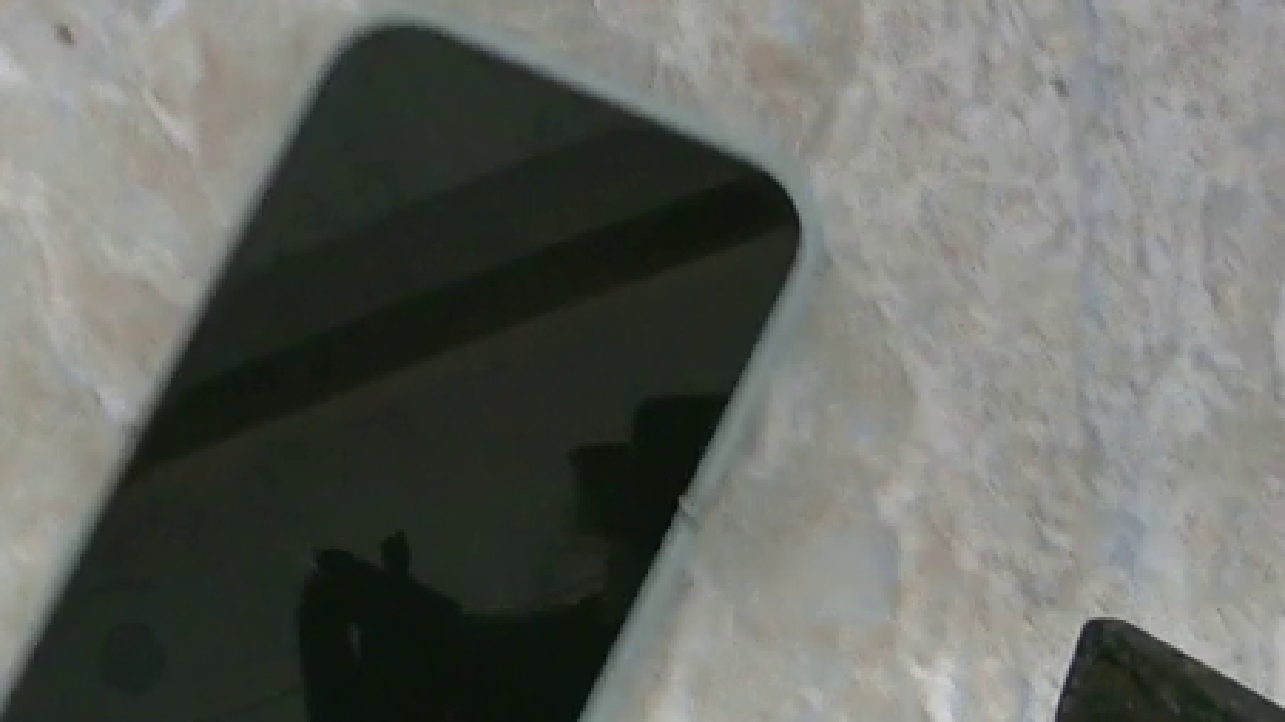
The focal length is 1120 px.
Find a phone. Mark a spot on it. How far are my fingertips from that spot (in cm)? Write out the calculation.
Where the fingertips would meet: pixel (523, 686), depth: about 9.5 cm
Phone: pixel (302, 692), depth: about 14.0 cm
Ahead = object depth - fingertip depth = 14.0 - 9.5 = 4.5 cm
Right of the fingertips: about -2.7 cm
Down from the fingertips: about 1.7 cm
Distance = sqrt(ahead^2 + right^2 + down^2) = sqrt(4.5^2 + (-2.7)^2 + 1.7^2) = 5.5 cm
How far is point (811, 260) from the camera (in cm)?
14.9
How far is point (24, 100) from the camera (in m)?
0.17
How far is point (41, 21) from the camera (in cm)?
17.6
